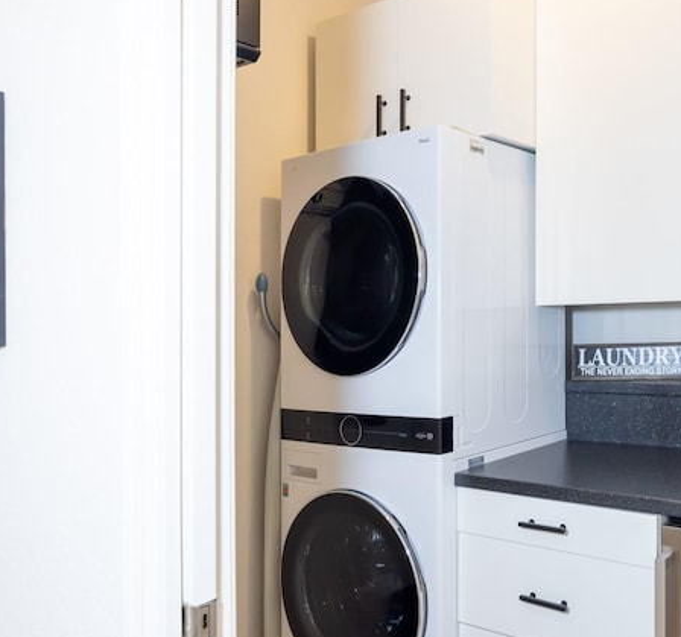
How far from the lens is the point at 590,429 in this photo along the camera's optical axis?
2.70 meters

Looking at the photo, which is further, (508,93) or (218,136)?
(508,93)

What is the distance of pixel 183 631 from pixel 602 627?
4.19 ft

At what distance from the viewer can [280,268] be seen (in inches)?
106

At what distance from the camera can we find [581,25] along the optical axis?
8.05 feet

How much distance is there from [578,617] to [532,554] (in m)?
0.19

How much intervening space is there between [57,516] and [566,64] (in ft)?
6.62

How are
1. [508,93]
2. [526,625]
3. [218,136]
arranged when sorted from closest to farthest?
[218,136]
[526,625]
[508,93]

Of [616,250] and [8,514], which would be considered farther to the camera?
[616,250]

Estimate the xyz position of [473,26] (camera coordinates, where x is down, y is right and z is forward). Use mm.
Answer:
(-853, 391, 2406)

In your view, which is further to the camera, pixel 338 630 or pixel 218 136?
pixel 338 630

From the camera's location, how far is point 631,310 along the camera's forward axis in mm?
2704

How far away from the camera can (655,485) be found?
1953 mm

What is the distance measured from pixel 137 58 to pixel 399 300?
1.27 meters

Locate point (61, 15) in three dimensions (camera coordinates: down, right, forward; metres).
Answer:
(-0.43, -0.40, 1.17)

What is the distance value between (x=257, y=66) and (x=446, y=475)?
1.49m

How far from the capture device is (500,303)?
7.90 ft

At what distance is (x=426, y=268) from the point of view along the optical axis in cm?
215

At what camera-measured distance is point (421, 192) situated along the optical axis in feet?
7.15

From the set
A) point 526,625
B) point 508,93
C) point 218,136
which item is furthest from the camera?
point 508,93

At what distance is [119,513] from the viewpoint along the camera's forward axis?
1.04m

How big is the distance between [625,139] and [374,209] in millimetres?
760

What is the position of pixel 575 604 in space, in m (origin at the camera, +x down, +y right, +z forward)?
(0.72, 0.59, 1.96)
